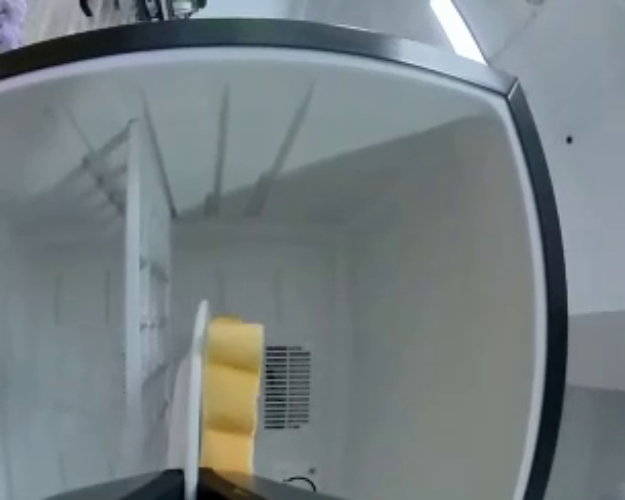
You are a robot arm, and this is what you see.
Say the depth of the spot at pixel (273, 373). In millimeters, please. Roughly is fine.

292 mm.

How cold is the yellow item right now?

I can't tell its temperature from a photo.

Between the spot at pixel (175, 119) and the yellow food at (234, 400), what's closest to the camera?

The yellow food at (234, 400).

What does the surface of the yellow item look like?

It looks wavy, with rounded bumps along its side.

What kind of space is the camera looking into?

It's looking into a mostly empty white compartment with a dark rim, like the inside of a fridge.

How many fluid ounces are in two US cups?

Two US cups hold 16 US fluid ounces.

